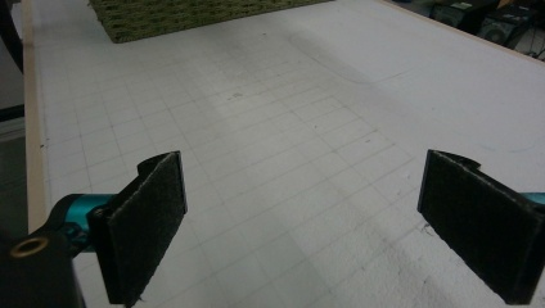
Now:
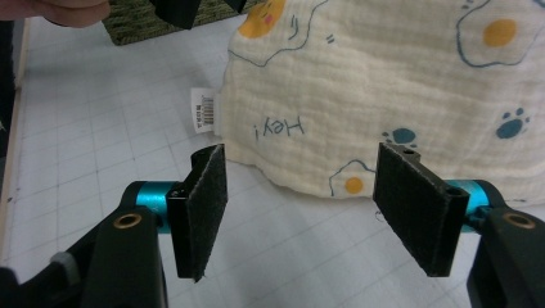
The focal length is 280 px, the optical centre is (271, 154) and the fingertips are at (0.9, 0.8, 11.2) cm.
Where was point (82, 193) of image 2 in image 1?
[102, 140]
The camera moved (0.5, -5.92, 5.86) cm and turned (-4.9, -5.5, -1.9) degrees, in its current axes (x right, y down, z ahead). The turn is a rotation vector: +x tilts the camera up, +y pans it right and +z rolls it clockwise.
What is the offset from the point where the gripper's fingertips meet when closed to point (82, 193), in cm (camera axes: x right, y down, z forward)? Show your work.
Match in image 1: (102, 140)
Lens distortion: small
Corrected for the turn = (102, 140) rotated by (4.9, 5.5, 1.9) degrees = (136, 112)
Shift in y = 112 - 193 = -81 px
Pixels from centre = 112 - 154 = -42 px
Depth = (focal length * move down - pixels from centre * move ahead) / shift = (280 * (-5.92) - (-42) * 5.86) / (-81) = (-1657.6 - (-246.12)) / (-81) = -1411.48 / (-81) = 17.4 cm
Right of the camera ≈ -11.9 cm
Down from the camera ≈ 2.4 cm
From the fingertips = (right, down, depth) - fingertips = (-11.9, 2.4, 17.4) - (0.9, 0.8, 11.2) = (-12.8, 1.6, 6.2) cm
If I closed now, would that point be between the fingertips? no
